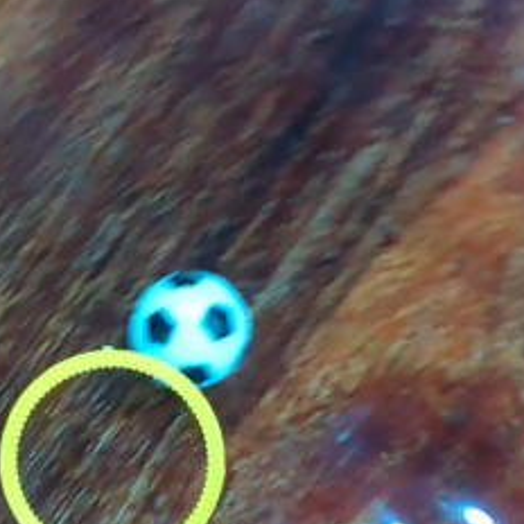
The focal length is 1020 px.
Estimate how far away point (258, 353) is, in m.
0.329
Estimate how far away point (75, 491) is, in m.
0.336
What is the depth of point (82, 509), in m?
0.336
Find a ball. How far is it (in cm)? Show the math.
Pixel: (190, 324)
Edge pixels: (143, 294), (244, 350)
Span in the image = √((244 − 143)² + (350 − 294)²) = 115 px
Actual span ≈ 3.4 cm
Distance from the camera = focal length × actual span / span in the image = 1020 × 3.4 / 115 = 30.2 cm
